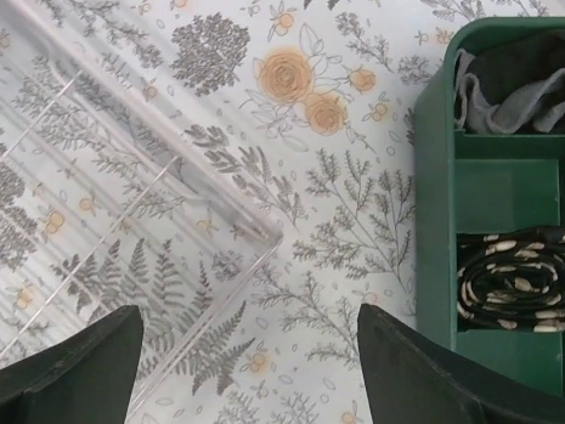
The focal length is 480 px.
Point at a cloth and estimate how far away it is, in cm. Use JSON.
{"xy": [542, 278], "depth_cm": 31.7}
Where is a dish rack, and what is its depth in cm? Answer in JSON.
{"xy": [46, 199], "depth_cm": 35.2}
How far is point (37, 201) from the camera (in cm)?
35.2
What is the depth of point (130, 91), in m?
0.35
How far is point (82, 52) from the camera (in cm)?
35.5
